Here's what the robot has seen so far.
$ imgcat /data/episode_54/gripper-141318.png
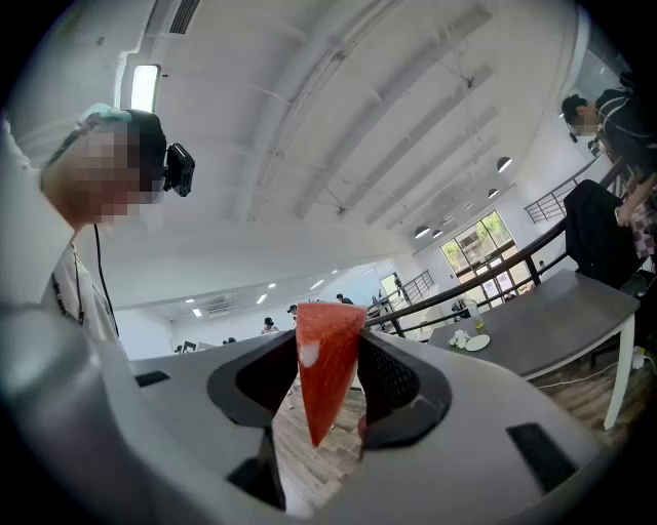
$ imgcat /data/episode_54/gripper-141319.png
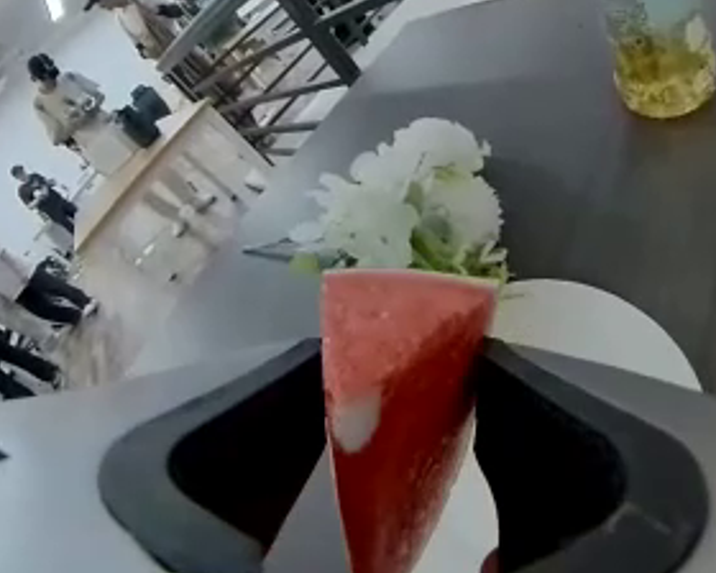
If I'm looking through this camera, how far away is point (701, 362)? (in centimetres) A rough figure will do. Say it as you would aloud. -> Twelve centimetres
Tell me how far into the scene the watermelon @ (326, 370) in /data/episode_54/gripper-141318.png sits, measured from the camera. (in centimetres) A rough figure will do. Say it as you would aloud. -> Seven centimetres
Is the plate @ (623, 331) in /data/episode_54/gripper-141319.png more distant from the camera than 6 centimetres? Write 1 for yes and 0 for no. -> 1
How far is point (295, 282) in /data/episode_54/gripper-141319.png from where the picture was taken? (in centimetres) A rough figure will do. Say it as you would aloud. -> Thirty-four centimetres
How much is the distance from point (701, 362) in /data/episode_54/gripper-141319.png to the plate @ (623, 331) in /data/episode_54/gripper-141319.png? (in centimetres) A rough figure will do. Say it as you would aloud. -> Three centimetres
